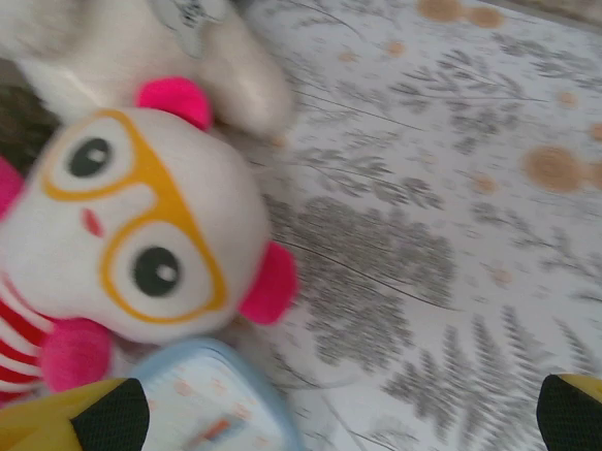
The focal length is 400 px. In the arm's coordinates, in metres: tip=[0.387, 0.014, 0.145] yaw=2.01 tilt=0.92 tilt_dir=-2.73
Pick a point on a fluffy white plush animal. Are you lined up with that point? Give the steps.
Fluffy white plush animal: pixel (155, 46)
Spot straight below the gripper: (333, 426)
Offset right in the image ≈ -0.091 m
Offset up in the image ≈ 0.172 m
Image right, in the arm's axes = (cos(yaw), sin(yaw)) = (cos(2.01), sin(2.01)) = (-0.425, 0.905)
Image up, in the arm's axes = (-sin(yaw), cos(yaw)) = (-0.905, -0.425)
Move = offset right × image right + offset up × image up = -0.091 × (-0.425, 0.905) + 0.172 × (-0.905, -0.425) = (-0.117, -0.155) m
New position = tip + move = (0.387, 0.014) + (-0.117, -0.155) = (0.270, -0.141) m
Length of the move = √((-0.117)² + (-0.155)²) = 0.194 m
Lined up (within 0.02 m)? 0.194 ≥ 0.02, so no
